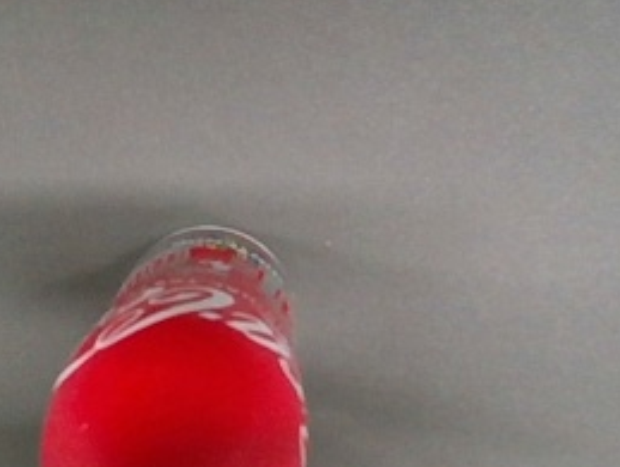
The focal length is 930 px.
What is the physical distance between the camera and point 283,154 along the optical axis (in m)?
0.27

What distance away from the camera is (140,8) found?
0.26 meters

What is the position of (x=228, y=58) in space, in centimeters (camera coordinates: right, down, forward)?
(-2.4, -5.1, 26.6)

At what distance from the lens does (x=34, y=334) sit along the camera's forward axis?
276 mm

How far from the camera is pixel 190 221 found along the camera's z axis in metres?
0.27

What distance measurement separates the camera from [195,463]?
0.14m

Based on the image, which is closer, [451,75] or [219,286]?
[219,286]

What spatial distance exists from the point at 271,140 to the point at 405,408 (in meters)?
0.09

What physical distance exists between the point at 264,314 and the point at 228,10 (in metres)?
0.11

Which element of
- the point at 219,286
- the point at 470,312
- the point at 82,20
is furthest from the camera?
the point at 470,312

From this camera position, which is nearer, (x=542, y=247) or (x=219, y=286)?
(x=219, y=286)

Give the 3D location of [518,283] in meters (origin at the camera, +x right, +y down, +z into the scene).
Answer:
(0.063, 0.015, 0.283)

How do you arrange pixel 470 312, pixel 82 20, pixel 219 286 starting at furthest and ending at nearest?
1. pixel 470 312
2. pixel 82 20
3. pixel 219 286

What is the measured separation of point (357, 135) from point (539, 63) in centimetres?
5.7

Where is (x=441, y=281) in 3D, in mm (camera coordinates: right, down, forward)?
(39, 14, 281)

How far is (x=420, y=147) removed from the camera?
0.899 feet

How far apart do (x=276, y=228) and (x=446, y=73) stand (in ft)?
0.22

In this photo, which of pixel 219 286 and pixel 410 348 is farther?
pixel 410 348

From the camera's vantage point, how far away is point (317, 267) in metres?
0.28

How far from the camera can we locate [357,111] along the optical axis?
0.889ft

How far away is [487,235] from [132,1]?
0.12 meters

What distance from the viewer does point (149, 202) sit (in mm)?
272
